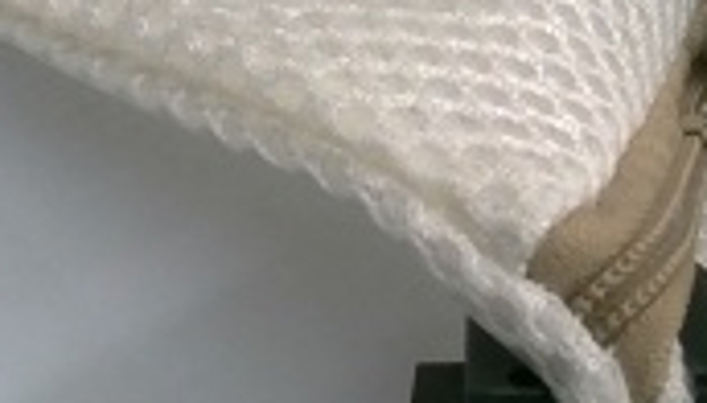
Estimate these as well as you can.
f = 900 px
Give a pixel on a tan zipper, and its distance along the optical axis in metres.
column 635, row 257, 0.077 m
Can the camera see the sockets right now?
no
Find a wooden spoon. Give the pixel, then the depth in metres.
no wooden spoon visible
